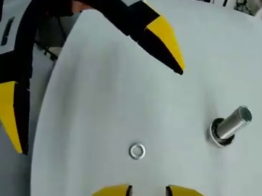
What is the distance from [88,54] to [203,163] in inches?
9.58

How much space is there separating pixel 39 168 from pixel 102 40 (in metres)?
0.240

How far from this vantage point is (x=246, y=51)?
0.845 ft

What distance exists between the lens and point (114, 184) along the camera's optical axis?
14.8 centimetres

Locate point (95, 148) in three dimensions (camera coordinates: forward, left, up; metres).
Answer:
(0.172, 0.042, -0.058)

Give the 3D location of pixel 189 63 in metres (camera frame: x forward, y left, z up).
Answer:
(0.233, -0.093, 0.058)

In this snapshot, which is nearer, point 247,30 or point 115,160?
point 115,160

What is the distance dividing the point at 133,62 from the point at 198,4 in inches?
13.06

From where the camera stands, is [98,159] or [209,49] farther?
[209,49]

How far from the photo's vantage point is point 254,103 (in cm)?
19.0

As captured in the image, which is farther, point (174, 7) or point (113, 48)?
point (174, 7)

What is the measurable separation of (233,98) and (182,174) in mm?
140

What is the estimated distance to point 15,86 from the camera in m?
0.084

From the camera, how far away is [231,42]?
0.270 meters

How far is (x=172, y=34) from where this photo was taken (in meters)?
0.114

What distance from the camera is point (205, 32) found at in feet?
0.938

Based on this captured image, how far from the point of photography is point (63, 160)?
165 millimetres
